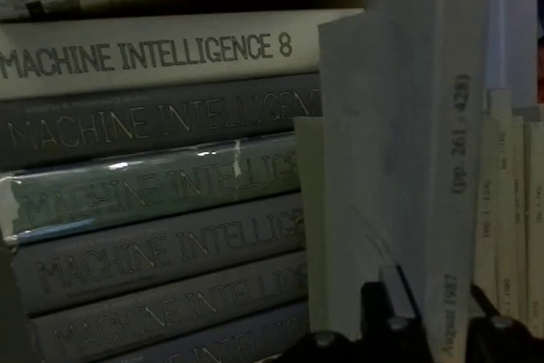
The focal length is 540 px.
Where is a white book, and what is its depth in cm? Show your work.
Pixel: (103, 54)
Opposite edges: (162, 17), (166, 84)
Apparent size = sqrt((166 - 162)**2 + (84 - 17)**2) = 67 px
True size ~ 4.0 cm
Depth = focal length * true size / apparent size = 540 * 4.0 / 67 = 32.2 cm
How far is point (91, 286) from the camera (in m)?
0.335
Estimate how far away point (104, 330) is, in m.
0.345
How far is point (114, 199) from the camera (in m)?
0.333
